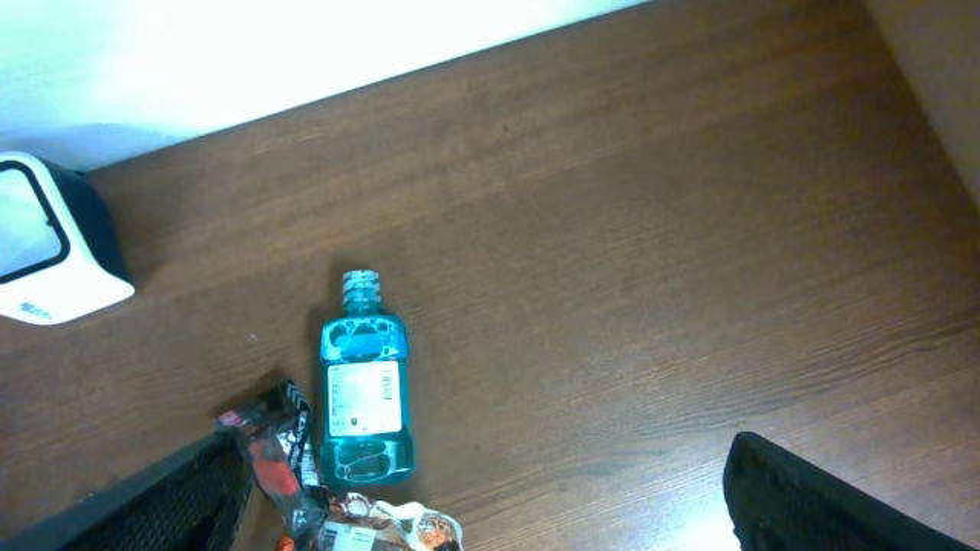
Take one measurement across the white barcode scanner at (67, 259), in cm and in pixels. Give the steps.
Physical size ≈ 13.2 cm
Endpoints: (67, 170), (67, 320)
Apparent size = 320 − 170 = 150 px
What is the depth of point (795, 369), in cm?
44.7
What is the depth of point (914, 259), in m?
0.47
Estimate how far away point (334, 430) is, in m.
0.40
